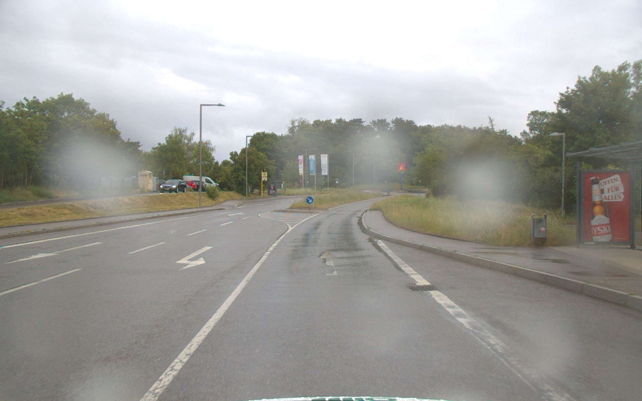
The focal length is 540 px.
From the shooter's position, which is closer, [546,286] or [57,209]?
[546,286]

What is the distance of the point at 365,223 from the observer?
2797 cm

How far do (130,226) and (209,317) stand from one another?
1746 cm

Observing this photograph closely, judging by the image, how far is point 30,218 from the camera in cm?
2263

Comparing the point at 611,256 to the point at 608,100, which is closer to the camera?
the point at 611,256

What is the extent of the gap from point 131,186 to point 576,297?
52426 millimetres

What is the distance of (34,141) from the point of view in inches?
1524

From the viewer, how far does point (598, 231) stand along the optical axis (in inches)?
557

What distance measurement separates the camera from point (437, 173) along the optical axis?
64.0 metres

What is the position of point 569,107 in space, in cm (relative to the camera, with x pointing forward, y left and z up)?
(3377, -1519, 538)

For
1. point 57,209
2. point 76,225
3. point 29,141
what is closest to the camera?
point 76,225

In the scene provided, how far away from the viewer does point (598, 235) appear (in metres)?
14.2

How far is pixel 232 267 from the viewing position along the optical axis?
38.0ft

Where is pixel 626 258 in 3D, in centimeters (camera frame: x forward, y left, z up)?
(1165, -649, -127)

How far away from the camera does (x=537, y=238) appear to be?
1507cm

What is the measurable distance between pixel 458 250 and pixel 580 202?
3501 mm

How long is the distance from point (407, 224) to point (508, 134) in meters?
30.0

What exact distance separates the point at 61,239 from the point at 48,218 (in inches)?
333

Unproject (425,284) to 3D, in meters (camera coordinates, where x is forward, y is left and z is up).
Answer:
(9.90, -1.82, -1.53)

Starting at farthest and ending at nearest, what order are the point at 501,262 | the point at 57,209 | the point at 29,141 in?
1. the point at 29,141
2. the point at 57,209
3. the point at 501,262

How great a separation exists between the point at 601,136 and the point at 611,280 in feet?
78.2

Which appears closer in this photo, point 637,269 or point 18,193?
point 637,269

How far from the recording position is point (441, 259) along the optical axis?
13292 mm
